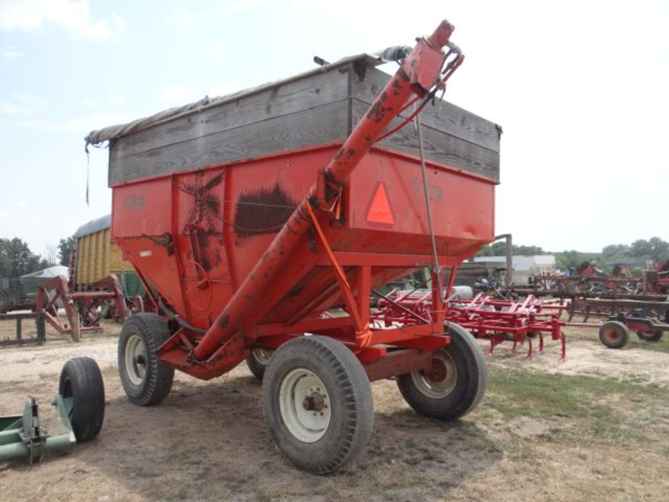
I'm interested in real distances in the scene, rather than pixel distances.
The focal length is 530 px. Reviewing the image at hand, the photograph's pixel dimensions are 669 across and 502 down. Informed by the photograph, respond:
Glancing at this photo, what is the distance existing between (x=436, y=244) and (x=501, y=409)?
188 centimetres

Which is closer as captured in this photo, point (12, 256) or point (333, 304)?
point (333, 304)

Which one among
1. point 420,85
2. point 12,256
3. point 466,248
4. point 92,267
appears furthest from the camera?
point 12,256

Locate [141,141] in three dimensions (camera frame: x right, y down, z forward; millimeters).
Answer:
(-2001, -1135, 5469)

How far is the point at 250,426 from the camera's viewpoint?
15.3 ft

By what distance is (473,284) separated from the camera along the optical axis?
2017 cm

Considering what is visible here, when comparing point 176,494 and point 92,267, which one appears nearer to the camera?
point 176,494

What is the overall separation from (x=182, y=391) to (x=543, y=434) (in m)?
3.81

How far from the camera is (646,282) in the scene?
1263 centimetres

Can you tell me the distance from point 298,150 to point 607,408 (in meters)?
3.95

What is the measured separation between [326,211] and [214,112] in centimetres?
178

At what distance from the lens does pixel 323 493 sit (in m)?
3.28

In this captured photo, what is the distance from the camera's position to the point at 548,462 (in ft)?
12.4

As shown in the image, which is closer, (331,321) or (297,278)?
(297,278)

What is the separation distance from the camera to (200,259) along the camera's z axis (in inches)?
192

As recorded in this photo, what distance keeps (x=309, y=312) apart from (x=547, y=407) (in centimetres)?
259

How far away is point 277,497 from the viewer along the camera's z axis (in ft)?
10.5

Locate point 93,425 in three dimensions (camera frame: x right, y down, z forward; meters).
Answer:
(-1.88, 1.36, 4.12)

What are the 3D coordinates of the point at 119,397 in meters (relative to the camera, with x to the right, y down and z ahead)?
(-2.31, 1.58, 5.68)

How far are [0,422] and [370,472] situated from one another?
280cm

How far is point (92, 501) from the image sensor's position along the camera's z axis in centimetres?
319

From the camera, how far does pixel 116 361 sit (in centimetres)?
788

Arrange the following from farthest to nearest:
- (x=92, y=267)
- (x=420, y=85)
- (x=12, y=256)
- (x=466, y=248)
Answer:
1. (x=12, y=256)
2. (x=92, y=267)
3. (x=466, y=248)
4. (x=420, y=85)
